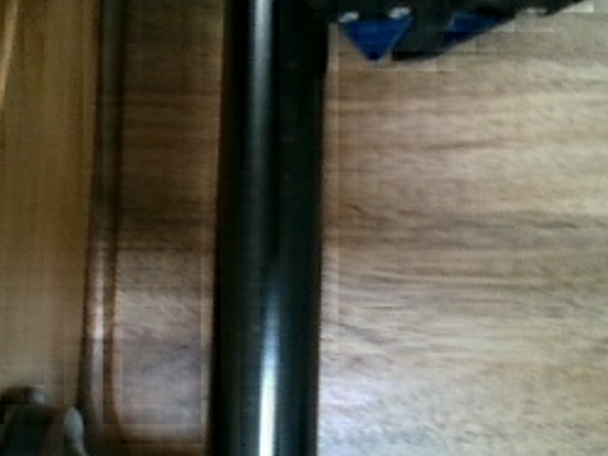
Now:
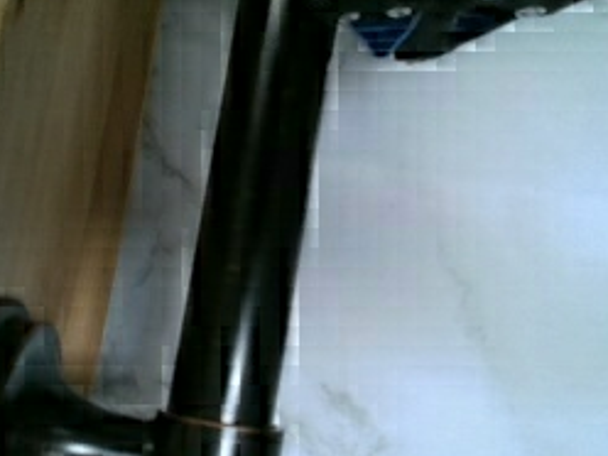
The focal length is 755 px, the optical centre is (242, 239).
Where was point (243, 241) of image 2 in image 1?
moved
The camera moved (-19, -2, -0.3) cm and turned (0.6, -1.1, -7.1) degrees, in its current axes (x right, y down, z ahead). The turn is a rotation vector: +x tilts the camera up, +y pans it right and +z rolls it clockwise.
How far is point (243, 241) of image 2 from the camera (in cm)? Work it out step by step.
Match in image 1: it moved, so can't triangulate
Estimated depth ~ 12.4 cm
